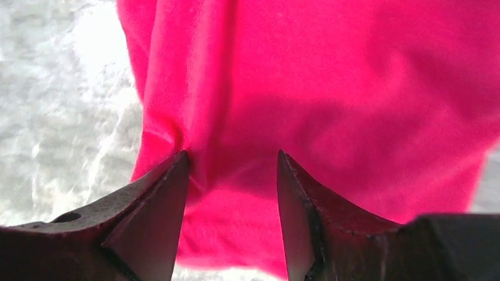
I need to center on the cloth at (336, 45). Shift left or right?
My answer: right.
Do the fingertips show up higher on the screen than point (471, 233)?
Yes.
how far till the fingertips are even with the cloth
About 2.2cm along the axis.
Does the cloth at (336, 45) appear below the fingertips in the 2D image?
No.
